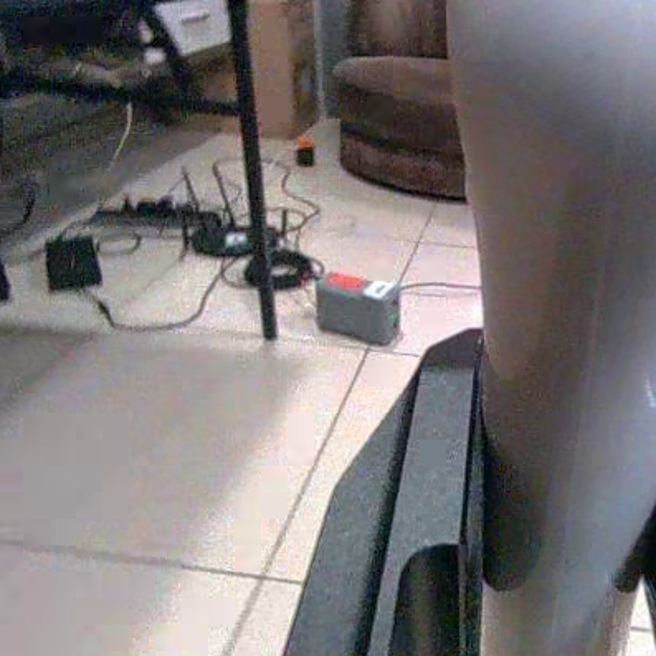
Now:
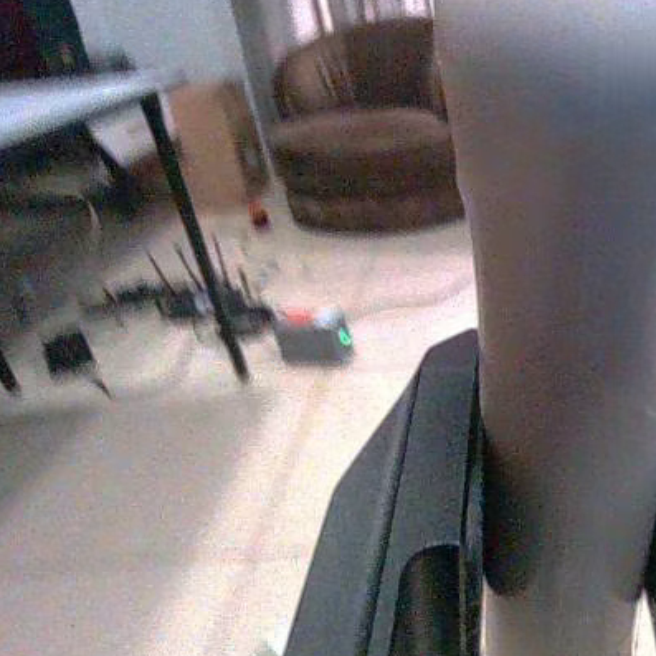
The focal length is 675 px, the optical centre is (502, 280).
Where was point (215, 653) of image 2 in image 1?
out of view
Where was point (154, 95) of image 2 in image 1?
out of view
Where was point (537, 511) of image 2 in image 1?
on the gripper
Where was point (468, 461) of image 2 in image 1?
on the gripper
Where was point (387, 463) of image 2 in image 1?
on the gripper
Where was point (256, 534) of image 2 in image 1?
[269, 545]
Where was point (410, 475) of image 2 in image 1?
on the gripper
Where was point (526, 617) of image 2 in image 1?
on the gripper
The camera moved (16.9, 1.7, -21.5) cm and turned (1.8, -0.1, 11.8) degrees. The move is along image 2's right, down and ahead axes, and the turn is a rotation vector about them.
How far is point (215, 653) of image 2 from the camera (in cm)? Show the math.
In image 1: out of view, so can't triangulate
Estimated depth: about 88.2 cm
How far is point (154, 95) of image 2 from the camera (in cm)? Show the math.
In image 1: out of view, so can't triangulate
Estimated depth: about 117.7 cm
